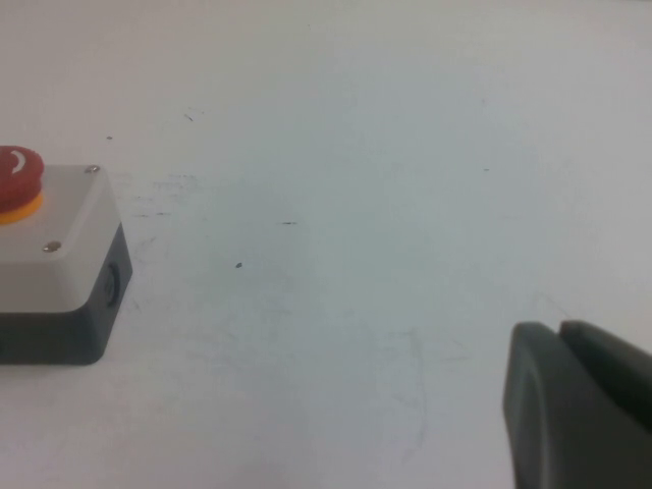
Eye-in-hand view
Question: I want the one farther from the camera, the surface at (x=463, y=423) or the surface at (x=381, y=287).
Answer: The surface at (x=381, y=287).

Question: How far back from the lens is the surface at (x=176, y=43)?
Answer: About 57.8 cm.

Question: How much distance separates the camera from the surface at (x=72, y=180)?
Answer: About 28.0 cm.

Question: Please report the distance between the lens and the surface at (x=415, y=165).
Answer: About 41.3 cm.

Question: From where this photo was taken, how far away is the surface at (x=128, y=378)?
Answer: About 27.9 cm.

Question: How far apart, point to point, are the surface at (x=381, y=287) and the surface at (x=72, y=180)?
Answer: About 15.8 cm.

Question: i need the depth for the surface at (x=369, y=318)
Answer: About 30.5 cm.

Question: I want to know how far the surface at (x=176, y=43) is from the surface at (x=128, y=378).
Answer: About 39.4 cm.

